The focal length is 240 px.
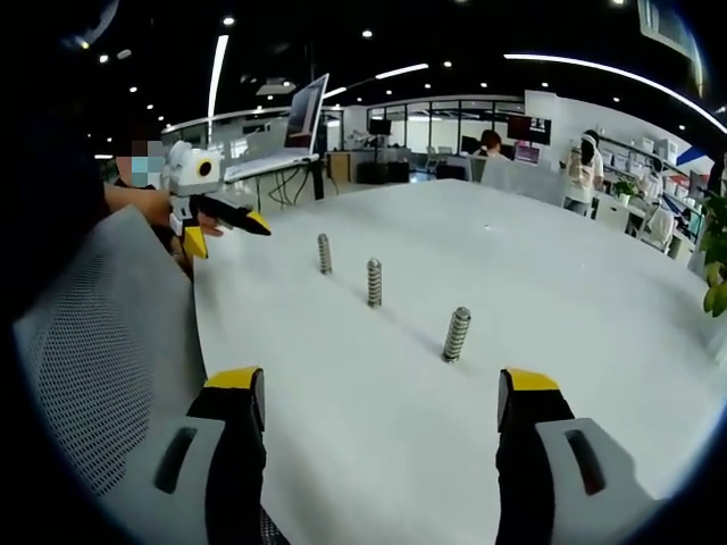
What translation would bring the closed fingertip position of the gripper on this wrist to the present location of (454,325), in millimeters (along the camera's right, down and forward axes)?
(62, -15, 57)

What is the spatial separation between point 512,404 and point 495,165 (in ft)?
4.207

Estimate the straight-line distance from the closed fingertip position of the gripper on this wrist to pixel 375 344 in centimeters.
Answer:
10.4

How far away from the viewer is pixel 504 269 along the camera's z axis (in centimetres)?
35.2

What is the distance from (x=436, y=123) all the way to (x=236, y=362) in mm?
6079

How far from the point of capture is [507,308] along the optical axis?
0.267 meters

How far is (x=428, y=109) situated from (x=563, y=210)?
537.7 cm

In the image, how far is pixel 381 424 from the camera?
152mm

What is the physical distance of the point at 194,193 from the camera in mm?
268

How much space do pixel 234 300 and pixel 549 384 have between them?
34.2 centimetres

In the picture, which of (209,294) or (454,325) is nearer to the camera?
(454,325)

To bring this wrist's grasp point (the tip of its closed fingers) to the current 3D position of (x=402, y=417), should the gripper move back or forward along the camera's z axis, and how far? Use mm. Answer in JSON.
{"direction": "forward", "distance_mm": 31}

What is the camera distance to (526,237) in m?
0.479

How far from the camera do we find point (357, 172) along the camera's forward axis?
16.201 ft

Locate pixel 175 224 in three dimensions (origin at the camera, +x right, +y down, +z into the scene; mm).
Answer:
(-257, -56, 231)

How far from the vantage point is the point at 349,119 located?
5289 mm

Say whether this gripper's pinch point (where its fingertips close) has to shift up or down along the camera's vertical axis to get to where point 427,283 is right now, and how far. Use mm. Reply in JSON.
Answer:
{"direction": "up", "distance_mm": 40}

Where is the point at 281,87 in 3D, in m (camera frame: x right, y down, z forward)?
(-2.090, -4.085, 4.064)

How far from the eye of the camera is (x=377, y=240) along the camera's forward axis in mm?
459

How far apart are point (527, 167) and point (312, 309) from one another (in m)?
1.191

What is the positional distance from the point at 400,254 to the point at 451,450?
31.1 cm

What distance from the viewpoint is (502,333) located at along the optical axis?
229mm

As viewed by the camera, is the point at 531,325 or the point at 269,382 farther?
the point at 531,325

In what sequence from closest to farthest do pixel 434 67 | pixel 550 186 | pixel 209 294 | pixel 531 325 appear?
pixel 531 325 < pixel 209 294 < pixel 550 186 < pixel 434 67

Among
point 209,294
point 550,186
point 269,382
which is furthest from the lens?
point 550,186

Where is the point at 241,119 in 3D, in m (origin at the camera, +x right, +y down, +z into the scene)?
(-3.215, -3.604, 4.422)
